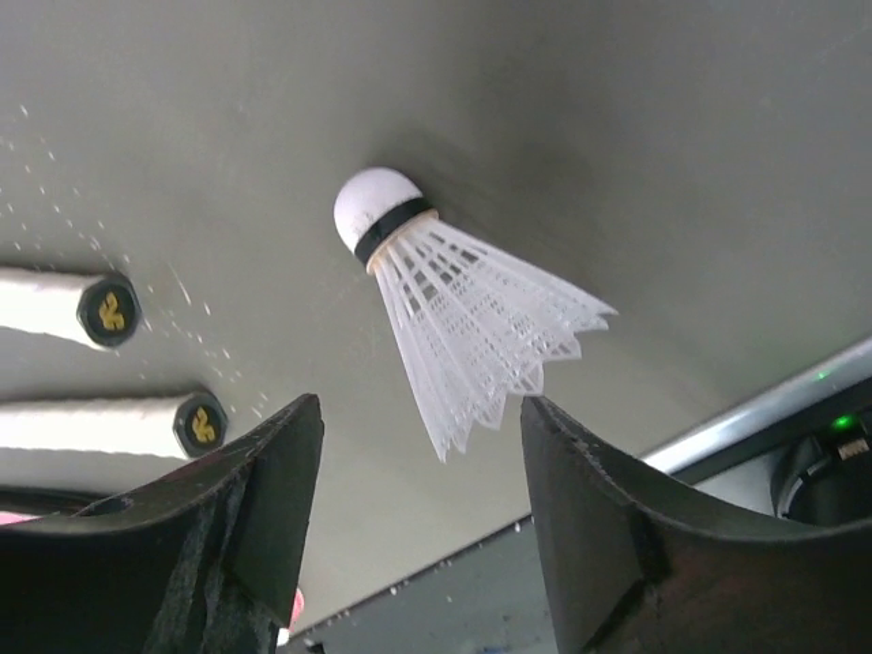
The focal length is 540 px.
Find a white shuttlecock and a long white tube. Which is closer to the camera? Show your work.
White shuttlecock: pixel (480, 316), depth ≈ 13.5 cm
Long white tube: pixel (91, 312), depth ≈ 21.5 cm
Comparison: 13.5 < 21.5
Answer: white shuttlecock
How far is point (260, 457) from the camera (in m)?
0.096
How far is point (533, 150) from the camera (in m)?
0.145
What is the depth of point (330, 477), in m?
0.255
